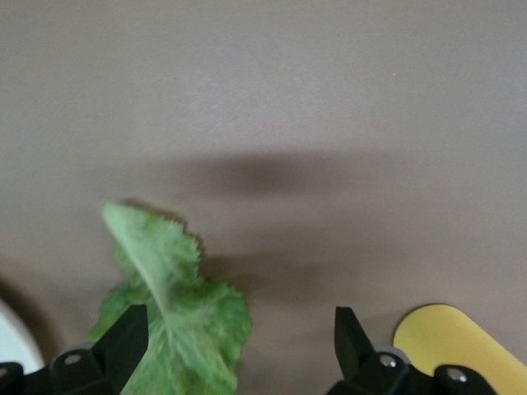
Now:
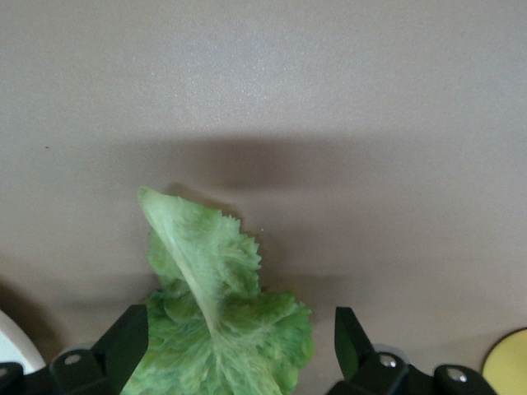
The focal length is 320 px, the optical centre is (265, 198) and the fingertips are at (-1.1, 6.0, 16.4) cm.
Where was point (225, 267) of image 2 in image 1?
[171, 261]
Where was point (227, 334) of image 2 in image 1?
[175, 314]
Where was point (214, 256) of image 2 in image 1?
[161, 252]
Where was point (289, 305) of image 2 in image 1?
[222, 289]
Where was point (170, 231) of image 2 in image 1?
[124, 233]
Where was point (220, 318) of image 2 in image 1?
[169, 301]
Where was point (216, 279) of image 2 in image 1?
[164, 270]
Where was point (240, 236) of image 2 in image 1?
[183, 236]
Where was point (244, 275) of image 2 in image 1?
[187, 266]
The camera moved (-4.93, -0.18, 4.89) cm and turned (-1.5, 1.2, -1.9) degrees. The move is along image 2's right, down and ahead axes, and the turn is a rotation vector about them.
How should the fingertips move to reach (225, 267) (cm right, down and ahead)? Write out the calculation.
Same point in image 1: (171, 261)
Lens distortion: small
With the camera's turn undone = (171, 261) rotated by (1.5, -1.2, 1.9) degrees = (162, 249)
Disparity in x = 162 - 225 = -63 px
Pixels from centre = 162 - 265 = -103 px
Depth = (focal length · move right - pixels from centre · move ahead) / disparity = (320 · (-4.93) - (-103) · 4.89) / (-63) = (-1577.6 - (-503.67)) / (-63) = -1073.93 / (-63) = 17.0 cm
Right of the camera = (x - centre x) · depth / focal length = (225 - 265) · 17.0 / 320 = -2.1 cm
Down from the camera = (y - centre y) · depth / focal length = (267 - 198) · 17.0 / 320 = 3.7 cm
Offset = (right, down, depth) - fingertips = (-2.1, 3.7, 17.0) - (-1.1, 6.0, 16.4) = (-1.0, -2.3, 0.6) cm
Would closing now pinch that exact spot? no
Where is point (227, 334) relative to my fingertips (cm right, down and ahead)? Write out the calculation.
Same point in image 1: (175, 314)
Lens distortion: small
With the camera's turn undone = (175, 314) rotated by (1.5, -1.2, 1.9) degrees = (165, 302)
Disparity in x = 165 - 227 = -62 px
Pixels from centre = 165 - 265 = -100 px
Depth = (focal length · move right - pixels from centre · move ahead) / disparity = (320 · (-4.93) - (-100) · 4.89) / (-62) = (-1577.6 - (-489)) / (-62) = -1088.6 / (-62) = 17.6 cm
Right of the camera = (x - centre x) · depth / focal length = (227 - 265) · 17.6 / 320 = -2.1 cm
Down from the camera = (y - centre y) · depth / focal length = (334 - 198) · 17.6 / 320 = 7.5 cm
Offset = (right, down, depth) - fingertips = (-2.1, 7.5, 17.6) - (-1.1, 6.0, 16.4) = (-1.0, 1.5, 1.2) cm
Would closing now pinch that exact spot? maybe
